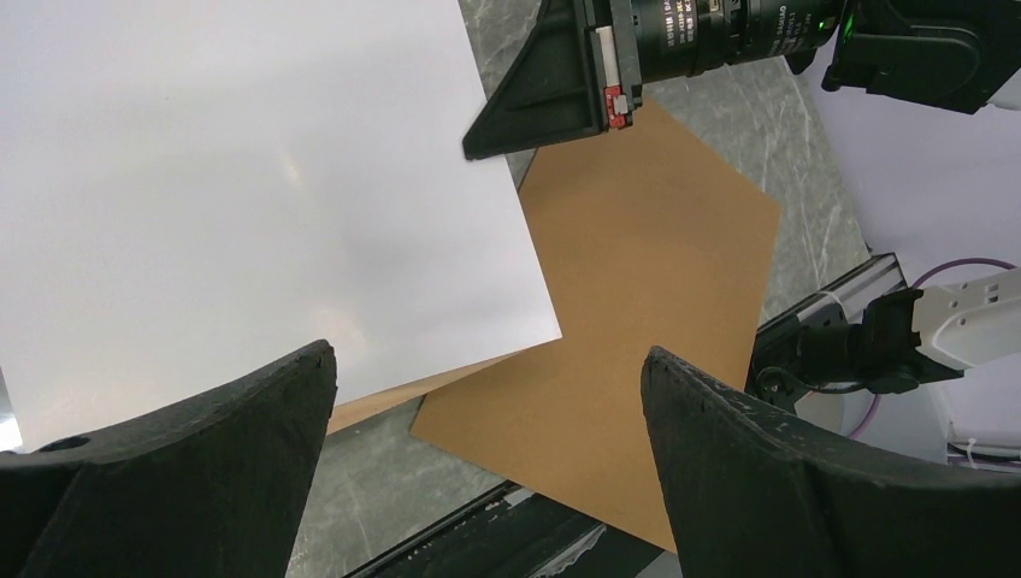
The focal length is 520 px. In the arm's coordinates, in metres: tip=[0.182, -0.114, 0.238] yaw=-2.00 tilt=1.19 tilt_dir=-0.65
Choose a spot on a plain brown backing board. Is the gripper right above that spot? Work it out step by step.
Plain brown backing board: pixel (654, 223)
Spot straight below the gripper: (331, 388)
Gap right in the image ≈ 0.293 m
Gap up in the image ≈ 0.172 m
Image right, in the arm's axes = (cos(yaw), sin(yaw)) = (cos(-2.00), sin(-2.00)) = (-0.416, -0.909)
Image up, in the arm's axes = (-sin(yaw), cos(yaw)) = (0.909, -0.416)
Move = gap right × image right + gap up × image up = 0.293 × (-0.416, -0.909) + 0.172 × (0.909, -0.416) = (0.034, -0.338) m
New position = tip + move = (0.182, -0.114) + (0.034, -0.338) = (0.216, -0.452) m
Length of the move = √(0.034² + (-0.338)²) = 0.340 m
Lined up (within 0.02 m)? 0.340 ≥ 0.02, so no
